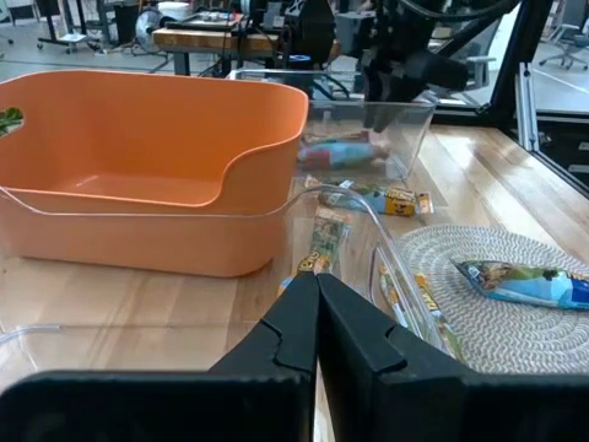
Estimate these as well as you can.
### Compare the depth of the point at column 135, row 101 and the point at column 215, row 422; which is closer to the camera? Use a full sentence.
When the point at column 135, row 101 and the point at column 215, row 422 are compared by distance to the camera, the closer is the point at column 215, row 422.

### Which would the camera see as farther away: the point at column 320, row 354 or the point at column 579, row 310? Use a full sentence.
In terms of distance to the camera, between the point at column 320, row 354 and the point at column 579, row 310 the larger belongs to the point at column 579, row 310.

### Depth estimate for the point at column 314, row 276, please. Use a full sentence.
In this image, the depth of the point at column 314, row 276 is roughly 101 millimeters.

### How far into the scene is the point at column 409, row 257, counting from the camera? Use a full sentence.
The distance from the camera to the point at column 409, row 257 is 350 millimeters.

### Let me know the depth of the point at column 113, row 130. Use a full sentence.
The estimated depth of the point at column 113, row 130 from the camera is 432 millimeters.

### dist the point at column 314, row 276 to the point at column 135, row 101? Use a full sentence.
The point at column 314, row 276 and the point at column 135, row 101 sit about 381 millimeters from each other.

